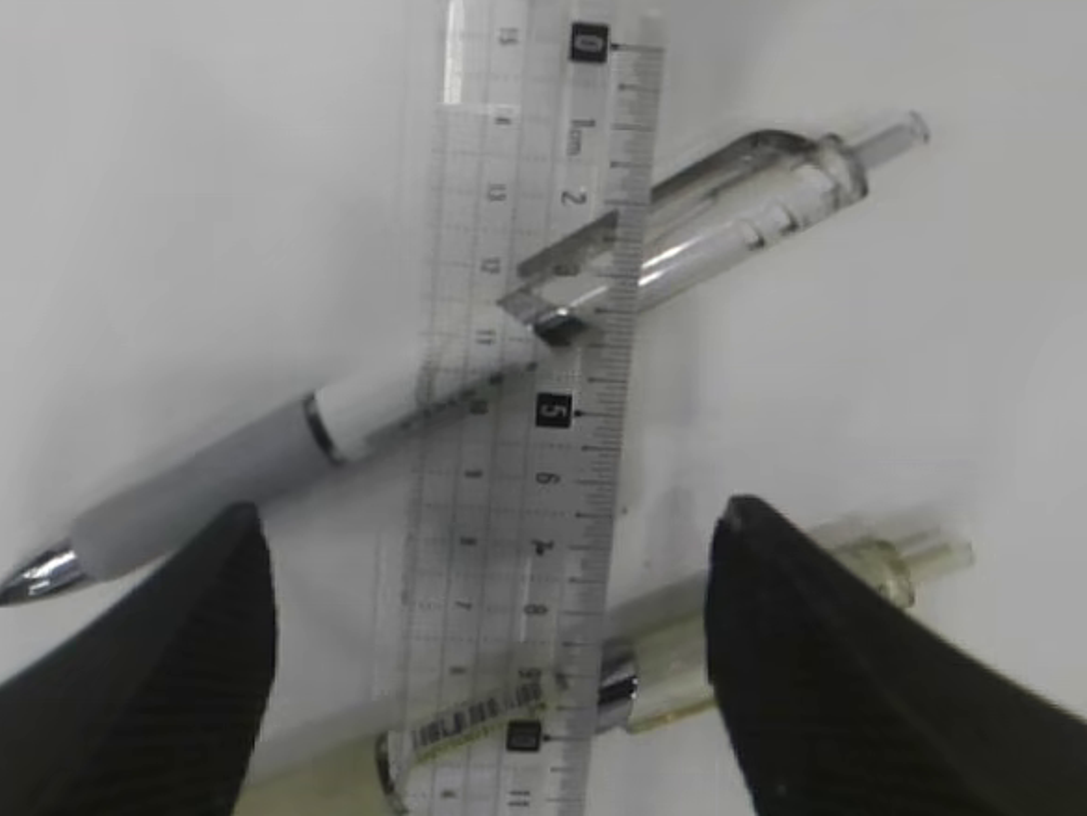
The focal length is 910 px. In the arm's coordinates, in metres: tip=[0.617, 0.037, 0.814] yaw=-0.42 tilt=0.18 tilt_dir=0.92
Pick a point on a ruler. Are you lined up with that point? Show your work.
Ruler: pixel (549, 90)
Spot straight below the gripper: (480, 473)
Error right in the image ~ 0.011 m
Error up in the image ~ 0.056 m
Image right, in the arm's axes = (cos(yaw), sin(yaw)) = (cos(-0.42), sin(-0.42)) = (0.913, -0.408)
Image up, in the arm's axes = (-sin(yaw), cos(yaw)) = (0.408, 0.913)
Move = error right * image right + error up * image up = 0.011 * (0.913, -0.408) + 0.056 * (0.408, 0.913) = (0.033, 0.047) m
New position = tip + move = (0.617, 0.037) + (0.033, 0.047) = (0.650, 0.084) m
Length of the move = sqrt(0.033**2 + 0.047**2) = 0.057 m
Lined up (within 0.02 m)? 0.057 >= 0.02, so no
